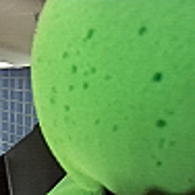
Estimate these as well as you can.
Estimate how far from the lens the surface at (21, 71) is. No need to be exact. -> 0.78 meters
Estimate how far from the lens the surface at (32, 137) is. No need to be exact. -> 0.43 meters
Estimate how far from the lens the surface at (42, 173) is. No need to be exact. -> 0.40 meters
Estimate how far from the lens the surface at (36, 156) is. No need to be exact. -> 0.42 meters
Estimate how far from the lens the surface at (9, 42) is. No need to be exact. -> 0.53 meters
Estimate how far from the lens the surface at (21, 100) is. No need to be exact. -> 0.79 meters
